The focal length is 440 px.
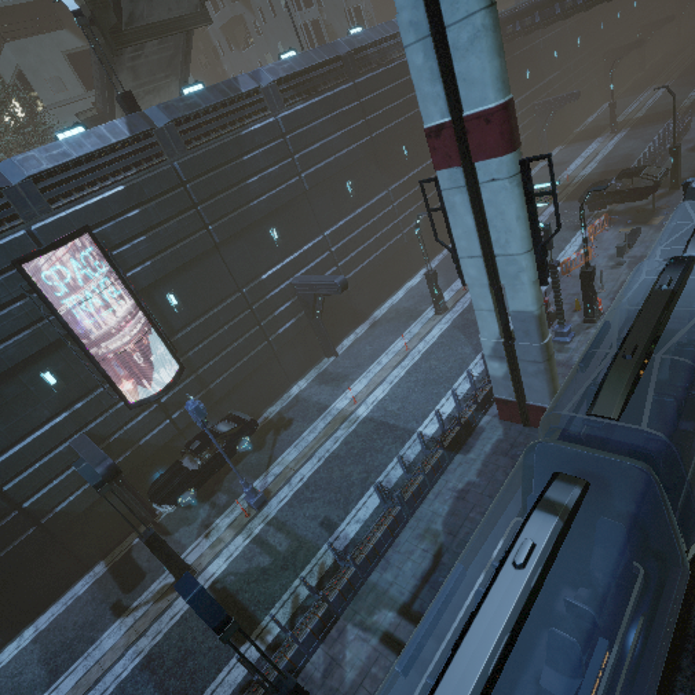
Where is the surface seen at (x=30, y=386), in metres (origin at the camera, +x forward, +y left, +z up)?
(15.55, 11.36, -1.40)

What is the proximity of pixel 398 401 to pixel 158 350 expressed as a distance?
1046 centimetres

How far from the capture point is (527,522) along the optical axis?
6920mm

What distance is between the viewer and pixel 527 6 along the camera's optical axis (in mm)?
30542

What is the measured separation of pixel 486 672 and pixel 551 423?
10.4 meters

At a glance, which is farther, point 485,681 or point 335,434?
point 335,434

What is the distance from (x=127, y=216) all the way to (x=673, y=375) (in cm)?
1836

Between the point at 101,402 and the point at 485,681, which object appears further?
the point at 101,402

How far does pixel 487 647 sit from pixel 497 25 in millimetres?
11403

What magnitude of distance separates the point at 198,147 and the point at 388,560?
18.0 m

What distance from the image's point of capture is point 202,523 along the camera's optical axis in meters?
17.3

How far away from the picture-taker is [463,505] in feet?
45.1

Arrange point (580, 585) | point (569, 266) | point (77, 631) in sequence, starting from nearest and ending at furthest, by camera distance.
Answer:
point (580, 585), point (77, 631), point (569, 266)

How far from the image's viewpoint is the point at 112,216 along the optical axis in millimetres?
16734

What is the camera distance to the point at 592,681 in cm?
559

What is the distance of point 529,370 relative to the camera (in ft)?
45.6

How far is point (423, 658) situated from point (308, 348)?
53.1ft

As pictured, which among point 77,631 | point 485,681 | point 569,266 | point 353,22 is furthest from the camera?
point 353,22

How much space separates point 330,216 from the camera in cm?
2449

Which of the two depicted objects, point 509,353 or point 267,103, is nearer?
point 509,353

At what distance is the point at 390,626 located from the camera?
11455 millimetres

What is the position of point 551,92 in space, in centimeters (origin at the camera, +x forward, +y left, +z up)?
(4074, -1834, 2292)

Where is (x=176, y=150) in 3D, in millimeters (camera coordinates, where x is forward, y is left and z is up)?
(18561, 7169, 8225)
